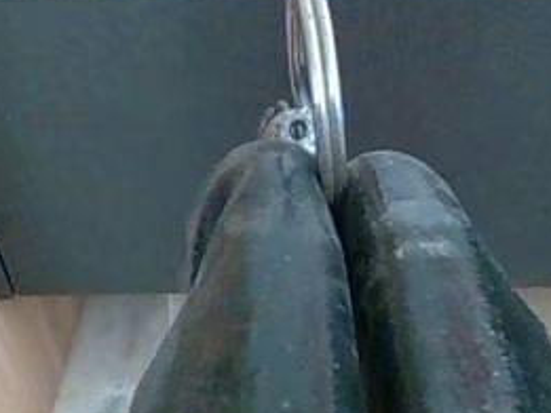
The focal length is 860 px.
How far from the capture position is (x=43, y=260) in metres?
0.843

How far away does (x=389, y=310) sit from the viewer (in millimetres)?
66

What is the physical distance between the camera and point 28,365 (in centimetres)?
95.3

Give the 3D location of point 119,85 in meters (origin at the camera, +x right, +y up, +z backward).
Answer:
(-0.130, 0.102, -0.709)

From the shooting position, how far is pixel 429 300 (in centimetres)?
6.5

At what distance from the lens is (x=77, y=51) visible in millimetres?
689

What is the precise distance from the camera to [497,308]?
0.065 m

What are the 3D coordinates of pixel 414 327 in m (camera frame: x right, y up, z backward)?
(0.010, -0.009, -0.063)

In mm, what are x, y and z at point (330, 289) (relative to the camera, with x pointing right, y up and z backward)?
(4, -6, -65)

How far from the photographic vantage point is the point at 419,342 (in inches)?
2.46

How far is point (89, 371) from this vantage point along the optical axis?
107.0cm

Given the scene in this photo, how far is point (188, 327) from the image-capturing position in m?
0.065
